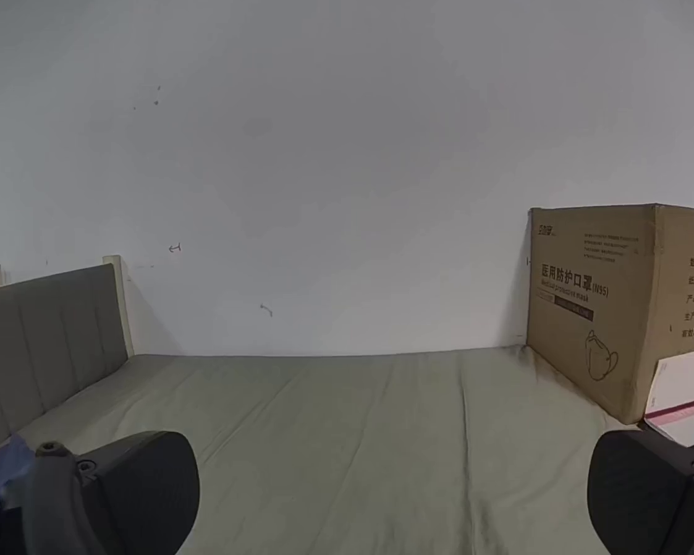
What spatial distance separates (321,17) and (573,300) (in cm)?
123.8

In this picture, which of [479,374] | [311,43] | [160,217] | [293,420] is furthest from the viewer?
[160,217]

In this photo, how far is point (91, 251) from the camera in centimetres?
118.5

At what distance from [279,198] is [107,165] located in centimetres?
73.9

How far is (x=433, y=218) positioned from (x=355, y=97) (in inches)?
18.93

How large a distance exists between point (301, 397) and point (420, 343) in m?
0.480

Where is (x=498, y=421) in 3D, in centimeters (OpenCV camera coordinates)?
(32.6, 32.2, 68.3)

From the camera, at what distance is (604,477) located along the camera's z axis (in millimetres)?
66

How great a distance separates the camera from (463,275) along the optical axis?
1.134 meters

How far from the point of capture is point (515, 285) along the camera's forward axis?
1.130m

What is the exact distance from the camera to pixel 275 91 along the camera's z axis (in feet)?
3.515

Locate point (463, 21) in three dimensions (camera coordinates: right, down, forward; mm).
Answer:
(384, -912, 979)

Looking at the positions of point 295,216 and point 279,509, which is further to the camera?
point 295,216

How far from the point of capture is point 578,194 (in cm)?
103.8

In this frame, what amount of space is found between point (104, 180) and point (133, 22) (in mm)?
679

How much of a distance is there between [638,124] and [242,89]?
58.46 inches

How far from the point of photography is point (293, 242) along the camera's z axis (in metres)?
1.144

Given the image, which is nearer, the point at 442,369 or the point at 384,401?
the point at 384,401

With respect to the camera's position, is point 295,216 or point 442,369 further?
point 295,216

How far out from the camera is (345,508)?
48.1 cm

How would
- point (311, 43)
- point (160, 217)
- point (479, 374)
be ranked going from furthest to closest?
1. point (160, 217)
2. point (311, 43)
3. point (479, 374)

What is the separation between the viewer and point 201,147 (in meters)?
1.112

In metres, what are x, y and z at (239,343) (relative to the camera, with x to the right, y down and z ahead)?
(-0.384, 0.231, 1.203)
